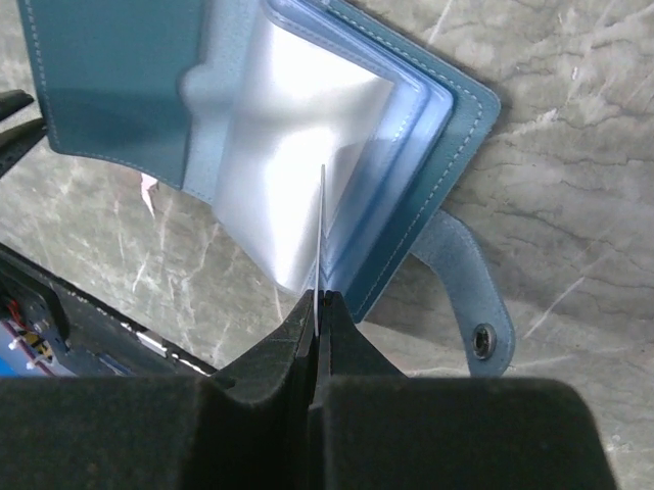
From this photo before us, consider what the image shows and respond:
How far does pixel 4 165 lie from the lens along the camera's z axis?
15.6 centimetres

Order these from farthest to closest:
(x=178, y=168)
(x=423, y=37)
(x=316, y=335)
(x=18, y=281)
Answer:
(x=18, y=281), (x=178, y=168), (x=423, y=37), (x=316, y=335)

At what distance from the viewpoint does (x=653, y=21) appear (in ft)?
0.31

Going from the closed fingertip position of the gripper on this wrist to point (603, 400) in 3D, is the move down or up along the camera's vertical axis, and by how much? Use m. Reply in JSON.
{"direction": "down", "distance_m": 0.035}

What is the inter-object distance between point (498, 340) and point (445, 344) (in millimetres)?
35

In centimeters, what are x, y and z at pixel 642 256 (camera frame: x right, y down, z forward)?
(8.6, 0.3, 11.8)

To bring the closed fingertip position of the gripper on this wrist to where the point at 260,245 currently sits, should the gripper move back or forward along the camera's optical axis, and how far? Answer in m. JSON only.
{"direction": "forward", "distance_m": 0.022}

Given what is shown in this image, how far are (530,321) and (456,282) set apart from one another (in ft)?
0.10

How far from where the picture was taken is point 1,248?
391mm

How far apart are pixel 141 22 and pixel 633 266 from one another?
169 mm

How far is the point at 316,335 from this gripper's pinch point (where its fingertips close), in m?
0.05

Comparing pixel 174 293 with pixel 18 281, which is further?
pixel 18 281

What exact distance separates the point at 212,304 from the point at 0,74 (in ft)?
0.58

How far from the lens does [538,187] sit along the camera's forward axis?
0.12 metres

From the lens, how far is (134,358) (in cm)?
35.2

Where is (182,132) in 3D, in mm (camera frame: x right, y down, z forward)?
(-56, -44, 173)

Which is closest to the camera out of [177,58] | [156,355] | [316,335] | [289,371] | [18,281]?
[289,371]

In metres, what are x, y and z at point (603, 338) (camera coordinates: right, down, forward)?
(0.086, 0.029, 0.135)

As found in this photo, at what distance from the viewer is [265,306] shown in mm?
225

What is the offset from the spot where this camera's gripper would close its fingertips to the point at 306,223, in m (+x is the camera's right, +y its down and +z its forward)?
(-0.006, -0.026, 0.004)

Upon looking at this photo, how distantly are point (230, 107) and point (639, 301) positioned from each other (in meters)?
0.14

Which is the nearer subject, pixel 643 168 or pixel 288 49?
pixel 643 168

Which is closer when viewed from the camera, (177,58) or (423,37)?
(423,37)

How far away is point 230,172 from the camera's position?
0.17m

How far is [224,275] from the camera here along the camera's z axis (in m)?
0.23

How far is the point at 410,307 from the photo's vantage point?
0.17 m

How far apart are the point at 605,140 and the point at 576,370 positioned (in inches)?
3.09
